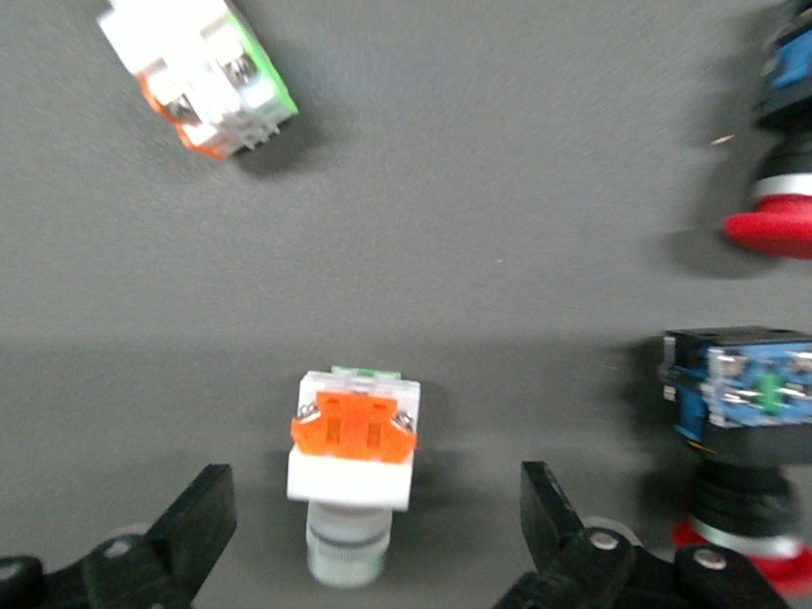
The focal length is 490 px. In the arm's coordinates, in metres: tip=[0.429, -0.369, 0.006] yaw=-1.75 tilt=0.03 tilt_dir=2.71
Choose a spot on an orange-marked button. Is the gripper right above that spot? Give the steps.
Orange-marked button: at (353, 468)
Where the gripper would land: (378, 495)
Gap right in the picture ≈ -0.005 m
Gap up in the picture ≈ 0.018 m
Picture right, in the arm's axes = (cos(yaw), sin(yaw)) = (cos(-1.75), sin(-1.75)) = (-0.178, -0.984)
Picture up, in the arm's axes = (-sin(yaw), cos(yaw)) = (0.984, -0.178)
Move = gap right × picture right + gap up × picture up = -0.005 × (-0.178, -0.984) + 0.018 × (0.984, -0.178) = (0.019, 0.002) m
Goal = tip + move = (0.429, -0.369) + (0.019, 0.002) = (0.448, -0.367) m
Length of the move = √(0.019² + 0.002²) = 0.019 m
Lined up (within 0.02 m)? 0.019 < 0.02, so yes
